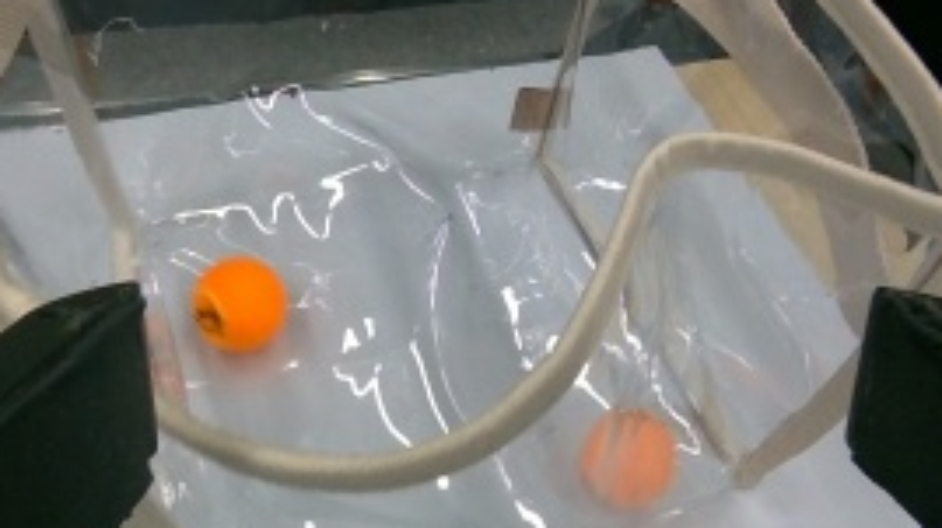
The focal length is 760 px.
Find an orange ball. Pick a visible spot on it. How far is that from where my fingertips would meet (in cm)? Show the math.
Where the fingertips would meet: pixel (496, 326), depth ≈ 11.2 cm
Orange ball: pixel (239, 298), depth ≈ 32.5 cm
Ahead = object depth − fingertip depth = 32.5 − 11.2 = 21.3 cm
Right of the fingertips ≈ -9.2 cm
Down from the fingertips ≈ 0.4 cm
Distance = √(ahead² + right² + down²) = √(21.3² + (-9.2)² + 0.4²) = 23.2 cm
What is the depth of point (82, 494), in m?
0.073
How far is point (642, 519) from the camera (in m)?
0.317
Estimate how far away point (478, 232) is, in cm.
39.5
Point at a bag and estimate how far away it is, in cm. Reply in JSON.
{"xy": [337, 99], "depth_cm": 42.5}
